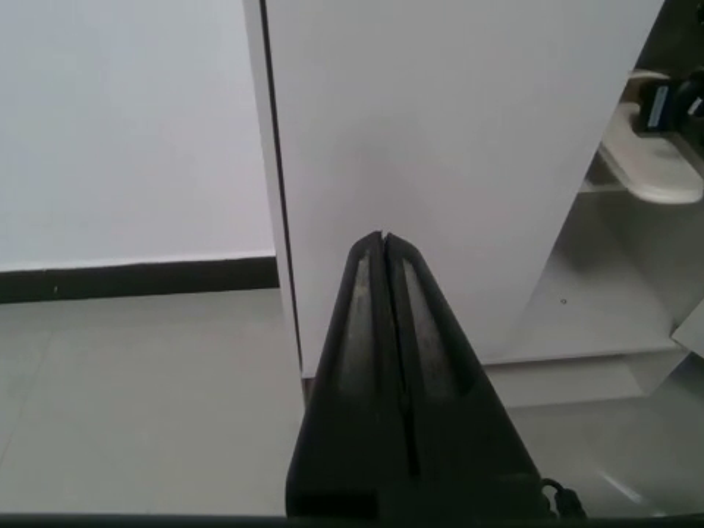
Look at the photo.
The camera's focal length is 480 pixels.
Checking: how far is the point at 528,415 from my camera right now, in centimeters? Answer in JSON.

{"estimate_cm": 73}

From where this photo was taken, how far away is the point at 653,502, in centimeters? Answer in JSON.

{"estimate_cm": 65}

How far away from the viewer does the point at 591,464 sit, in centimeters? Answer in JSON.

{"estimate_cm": 69}

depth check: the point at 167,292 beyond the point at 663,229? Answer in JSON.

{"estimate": true}

